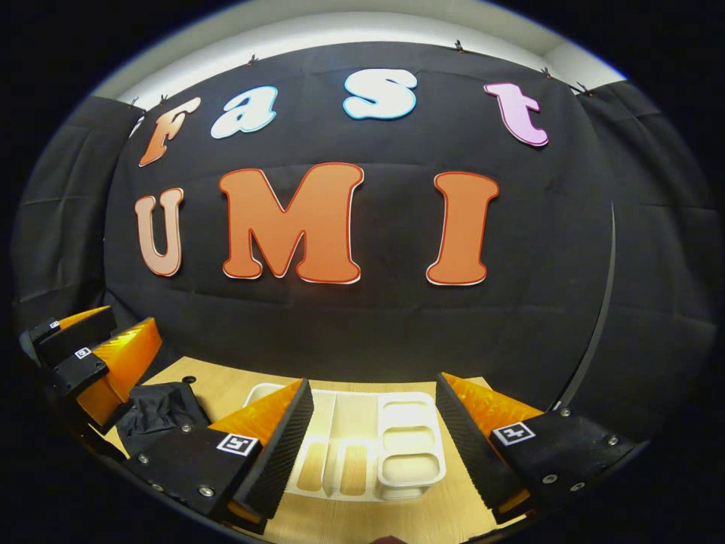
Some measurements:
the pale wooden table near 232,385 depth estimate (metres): 0.59
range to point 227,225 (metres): 0.52
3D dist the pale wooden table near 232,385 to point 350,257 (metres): 0.57
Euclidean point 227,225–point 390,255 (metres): 0.40
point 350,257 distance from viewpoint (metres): 0.54
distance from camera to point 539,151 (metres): 0.48
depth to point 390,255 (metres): 0.54
